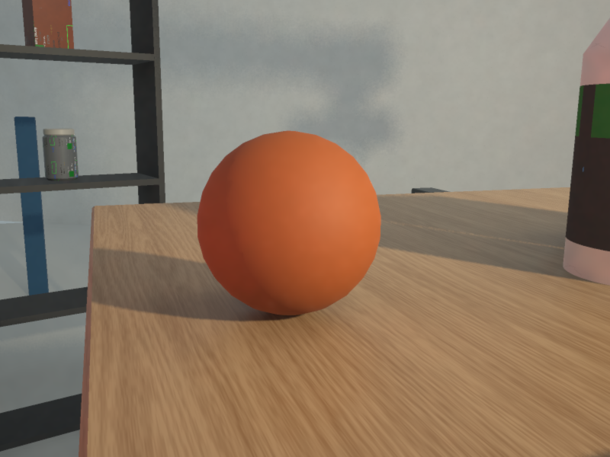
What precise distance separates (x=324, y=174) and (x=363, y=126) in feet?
11.637

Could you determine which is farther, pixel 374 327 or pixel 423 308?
pixel 423 308

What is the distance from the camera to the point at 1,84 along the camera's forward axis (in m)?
4.095

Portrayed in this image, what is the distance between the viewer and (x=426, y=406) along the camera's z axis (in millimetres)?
150

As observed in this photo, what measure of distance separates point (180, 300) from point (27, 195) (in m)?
2.501

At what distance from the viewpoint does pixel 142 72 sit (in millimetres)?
1512

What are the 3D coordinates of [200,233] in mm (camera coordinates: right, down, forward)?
(-36, 2, 204)

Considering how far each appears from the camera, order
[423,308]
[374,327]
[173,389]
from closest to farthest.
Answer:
[173,389] < [374,327] < [423,308]

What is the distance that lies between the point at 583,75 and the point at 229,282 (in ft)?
0.620

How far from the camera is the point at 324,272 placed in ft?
0.622

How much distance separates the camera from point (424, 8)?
346.8cm

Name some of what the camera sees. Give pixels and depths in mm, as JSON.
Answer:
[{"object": "ball", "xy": [289, 223], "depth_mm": 183}]

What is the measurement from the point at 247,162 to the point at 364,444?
9.8 centimetres

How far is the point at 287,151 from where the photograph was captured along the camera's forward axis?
0.192 m

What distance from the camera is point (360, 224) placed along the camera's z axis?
19.3 centimetres

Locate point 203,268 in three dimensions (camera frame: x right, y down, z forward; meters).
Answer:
(-0.048, 0.019, 0.282)

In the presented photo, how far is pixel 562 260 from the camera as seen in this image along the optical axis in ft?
0.993

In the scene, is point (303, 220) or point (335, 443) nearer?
point (335, 443)
